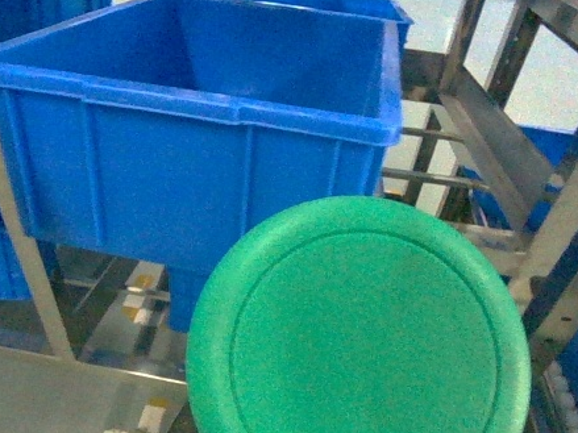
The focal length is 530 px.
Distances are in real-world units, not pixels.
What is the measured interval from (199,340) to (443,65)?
1227mm

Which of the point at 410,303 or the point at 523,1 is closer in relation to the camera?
the point at 410,303

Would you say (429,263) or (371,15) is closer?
(429,263)

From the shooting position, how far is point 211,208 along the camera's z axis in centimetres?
43.5

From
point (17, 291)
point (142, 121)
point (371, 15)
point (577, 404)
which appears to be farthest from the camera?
point (371, 15)

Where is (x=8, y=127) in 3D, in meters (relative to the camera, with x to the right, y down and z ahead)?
(-0.240, -0.077, 0.439)

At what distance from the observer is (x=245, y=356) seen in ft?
0.203

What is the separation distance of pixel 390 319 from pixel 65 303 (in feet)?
2.779

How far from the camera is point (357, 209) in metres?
0.065

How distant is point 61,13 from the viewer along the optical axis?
0.997 meters

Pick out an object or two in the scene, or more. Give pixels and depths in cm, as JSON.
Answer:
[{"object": "green button", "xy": [357, 369], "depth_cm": 6.5}]

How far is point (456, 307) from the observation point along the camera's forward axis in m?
0.064

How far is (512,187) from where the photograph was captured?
2.486ft

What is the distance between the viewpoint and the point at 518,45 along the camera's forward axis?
1.140 m

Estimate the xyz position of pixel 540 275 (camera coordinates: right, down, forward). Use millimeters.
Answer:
(299, 72, 640)

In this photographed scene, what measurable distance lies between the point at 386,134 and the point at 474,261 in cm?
31.9

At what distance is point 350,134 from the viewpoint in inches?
14.81
